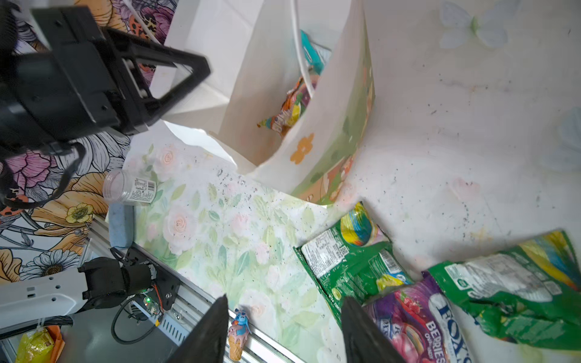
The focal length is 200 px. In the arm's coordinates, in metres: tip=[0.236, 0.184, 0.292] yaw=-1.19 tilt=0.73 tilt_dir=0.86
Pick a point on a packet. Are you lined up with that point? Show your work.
Packet: pixel (412, 315)
Going straight down, the gripper lands at: (342, 252)
Gap right in the image ~ 0.087 m
Gap up in the image ~ -0.075 m
Image right, in the arm's axes = (cos(yaw), sin(yaw)) = (cos(-1.19), sin(-1.19)) = (0.372, -0.928)
Image up, in the arm's axes = (-sin(yaw), cos(yaw)) = (0.928, 0.372)
Move = gap right * image right + gap up * image up = 0.087 * (0.372, -0.928) + (-0.075) * (0.928, 0.372) = (-0.037, -0.109) m
Target = tip + move = (0.236, 0.184) + (-0.037, -0.109) = (0.199, 0.075) m
Length of the move = sqrt((-0.037)**2 + (-0.109)**2) = 0.115 m
Lined up (within 0.02 m)? 0.115 >= 0.02, so no
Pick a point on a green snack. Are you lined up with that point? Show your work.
Green snack: pixel (349, 263)
Going straight down, the gripper lands at: (342, 252)
Gap right in the image ~ 0.010 m
Gap up in the image ~ -0.015 m
Image right, in the arm's axes = (cos(yaw), sin(yaw)) = (cos(-1.19), sin(-1.19)) = (0.372, -0.928)
Image up, in the arm's axes = (-sin(yaw), cos(yaw)) = (0.928, 0.372)
Move = gap right * image right + gap up * image up = 0.010 * (0.372, -0.928) + (-0.015) * (0.928, 0.372) = (-0.010, -0.015) m
Target = tip + move = (0.236, 0.184) + (-0.010, -0.015) = (0.226, 0.169) m
Length of the move = sqrt((-0.010)**2 + (-0.015)**2) = 0.018 m
Lined up (within 0.02 m)? 0.018 < 0.02, so yes
